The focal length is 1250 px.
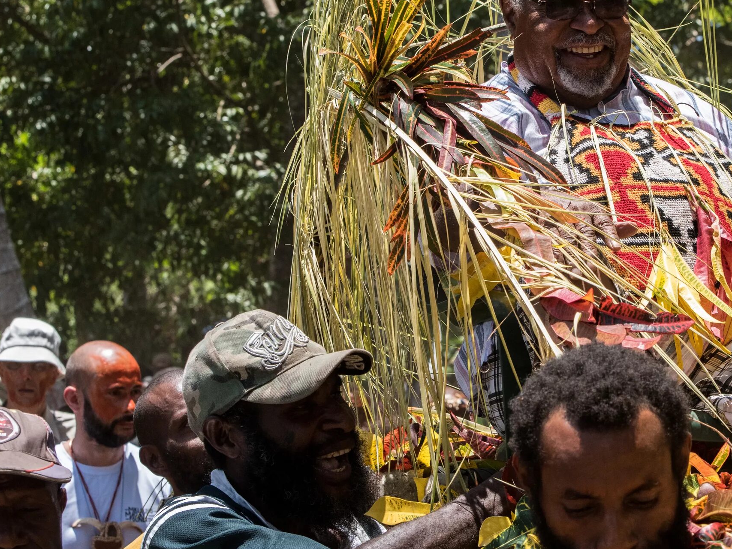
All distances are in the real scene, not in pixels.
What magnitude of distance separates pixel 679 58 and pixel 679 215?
815cm

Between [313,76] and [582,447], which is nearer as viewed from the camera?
[582,447]

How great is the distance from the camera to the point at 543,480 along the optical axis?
2197 mm

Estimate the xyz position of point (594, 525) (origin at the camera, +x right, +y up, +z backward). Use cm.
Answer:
(39, -43, -213)

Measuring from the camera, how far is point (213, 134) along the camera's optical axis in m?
10.2

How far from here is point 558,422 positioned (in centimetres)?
216

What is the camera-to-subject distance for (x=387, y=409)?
3018 mm

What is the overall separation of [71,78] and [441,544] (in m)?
9.02

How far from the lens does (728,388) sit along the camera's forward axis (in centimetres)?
287

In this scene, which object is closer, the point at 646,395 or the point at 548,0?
the point at 646,395

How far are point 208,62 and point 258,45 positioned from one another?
45.8 inches

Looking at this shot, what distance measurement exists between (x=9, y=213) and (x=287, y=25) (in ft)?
10.8

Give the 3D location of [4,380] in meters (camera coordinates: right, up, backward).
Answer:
(-1.58, -0.46, -5.56)

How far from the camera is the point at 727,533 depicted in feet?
7.24

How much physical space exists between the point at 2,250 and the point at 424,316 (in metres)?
5.98

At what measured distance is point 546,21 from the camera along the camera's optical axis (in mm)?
3213

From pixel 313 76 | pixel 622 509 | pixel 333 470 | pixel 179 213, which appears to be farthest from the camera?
pixel 179 213

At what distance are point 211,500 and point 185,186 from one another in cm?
751

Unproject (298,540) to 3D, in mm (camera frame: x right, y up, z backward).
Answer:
(-133, -529, -2501)

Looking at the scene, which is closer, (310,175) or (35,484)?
(35,484)

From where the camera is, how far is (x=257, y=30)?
10.1 m

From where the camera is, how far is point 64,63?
1064 cm

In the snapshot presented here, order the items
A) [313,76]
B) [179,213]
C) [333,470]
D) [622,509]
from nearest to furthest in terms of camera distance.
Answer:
[622,509]
[333,470]
[313,76]
[179,213]
